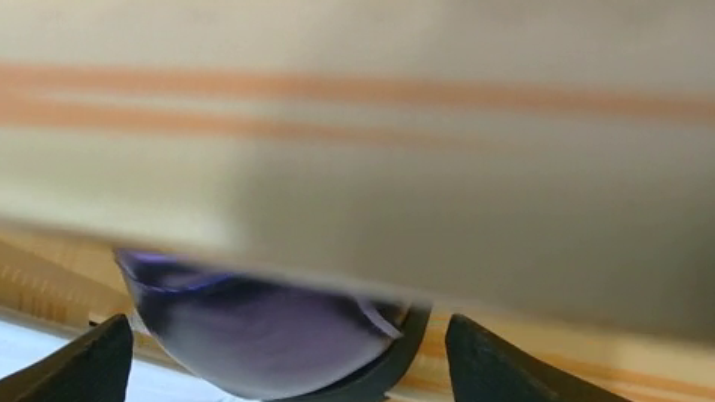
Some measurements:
How far must I translate sideways so my jaws align with the dark purple pointed dress shoe located at (222, 324)? Answer in a sentence. -> The sideways correction needed to align the end effector with the dark purple pointed dress shoe located at (222, 324) is 14 millimetres to the left.
Along the viewing direction, how far away is the dark purple pointed dress shoe located at (222, 324)? Answer in a sentence. -> From the viewpoint of this photo, the dark purple pointed dress shoe located at (222, 324) is 129 millimetres away.
